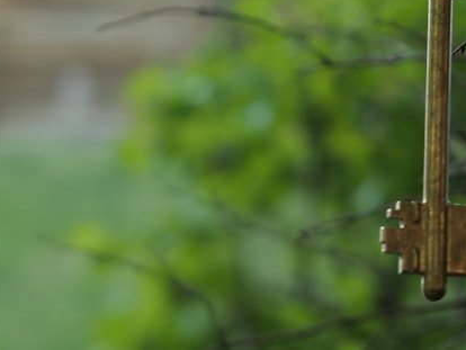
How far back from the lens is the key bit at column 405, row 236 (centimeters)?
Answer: About 41.1 cm.
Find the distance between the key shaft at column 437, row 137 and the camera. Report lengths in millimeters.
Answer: It's about 412 mm away.
